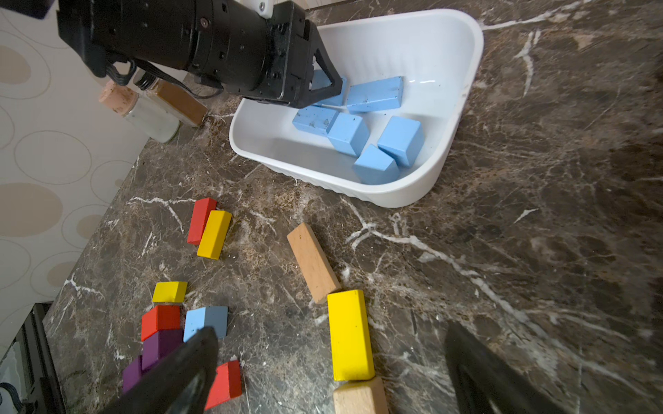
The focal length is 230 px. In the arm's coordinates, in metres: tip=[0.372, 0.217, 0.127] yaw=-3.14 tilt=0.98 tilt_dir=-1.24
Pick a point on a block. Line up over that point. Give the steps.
Block: pixel (321, 279)
Where the gripper would land: (392, 331)
Error right in the picture ~ -0.059 m
Error up in the picture ~ 0.040 m
Picture right, in the arm's axes = (cos(yaw), sin(yaw)) = (cos(-3.14), sin(-3.14)) = (-1.000, -0.002)
Picture up, in the arm's axes = (-sin(yaw), cos(yaw)) = (0.002, -1.000)
Move = error right * picture right + error up * picture up = -0.059 * (-1.000, -0.002) + 0.040 * (0.002, -1.000) = (0.059, -0.040) m
New position = tip + move = (0.372, 0.217) + (0.059, -0.040) = (0.431, 0.177) m
Distance to move = sqrt(0.059**2 + (-0.040)**2) = 0.071 m
Already lined up (within 0.02 m)? 0.071 >= 0.02, so no
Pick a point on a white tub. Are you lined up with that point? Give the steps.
White tub: pixel (426, 46)
Where the gripper would land: (392, 331)
Error right in the picture ~ 0.066 m
Error up in the picture ~ 0.229 m
Picture right, in the arm's axes = (cos(yaw), sin(yaw)) = (cos(-3.14), sin(-3.14)) = (-1.000, -0.002)
Picture up, in the arm's axes = (-sin(yaw), cos(yaw)) = (0.002, -1.000)
Move = error right * picture right + error up * picture up = 0.066 * (-1.000, -0.002) + 0.229 * (0.002, -1.000) = (-0.066, -0.229) m
New position = tip + move = (0.372, 0.217) + (-0.066, -0.229) = (0.306, -0.012) m
Distance to move = sqrt((-0.066)**2 + (-0.229)**2) = 0.238 m
Lined up (within 0.02 m)? 0.238 >= 0.02, so no
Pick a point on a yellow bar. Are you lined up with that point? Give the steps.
Yellow bar: pixel (217, 226)
Where the gripper would land: (392, 331)
Error right in the picture ~ -0.214 m
Error up in the picture ~ 0.112 m
Picture right, in the arm's axes = (cos(yaw), sin(yaw)) = (cos(-3.14), sin(-3.14)) = (-1.000, -0.002)
Picture up, in the arm's axes = (-sin(yaw), cos(yaw)) = (0.002, -1.000)
Move = error right * picture right + error up * picture up = -0.214 * (-1.000, -0.002) + 0.112 * (0.002, -1.000) = (0.214, -0.112) m
New position = tip + move = (0.372, 0.217) + (0.214, -0.112) = (0.586, 0.105) m
Distance to move = sqrt(0.214**2 + (-0.112)**2) = 0.242 m
Lined up (within 0.02 m)? 0.242 >= 0.02, so no
